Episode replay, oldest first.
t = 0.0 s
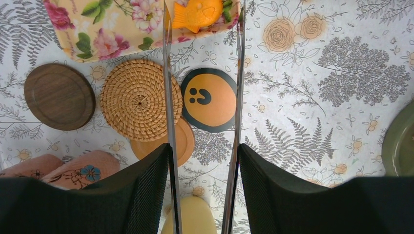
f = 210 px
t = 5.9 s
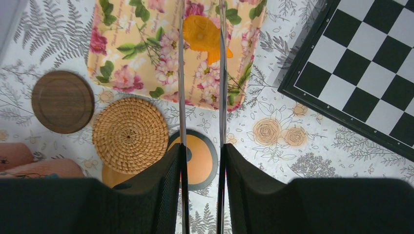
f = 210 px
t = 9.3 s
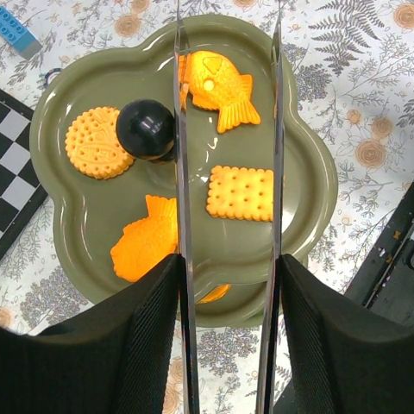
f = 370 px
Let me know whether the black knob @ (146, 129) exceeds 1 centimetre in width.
yes
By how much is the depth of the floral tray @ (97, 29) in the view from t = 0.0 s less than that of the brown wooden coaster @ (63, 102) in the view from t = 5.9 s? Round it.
4 centimetres
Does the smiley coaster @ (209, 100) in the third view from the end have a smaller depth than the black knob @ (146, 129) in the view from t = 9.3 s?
no
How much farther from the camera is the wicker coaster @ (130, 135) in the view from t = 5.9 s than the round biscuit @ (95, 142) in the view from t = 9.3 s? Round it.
5 centimetres
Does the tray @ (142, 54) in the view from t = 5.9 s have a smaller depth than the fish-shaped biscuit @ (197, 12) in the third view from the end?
no
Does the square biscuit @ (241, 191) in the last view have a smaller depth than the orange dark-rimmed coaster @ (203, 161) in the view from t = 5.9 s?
yes
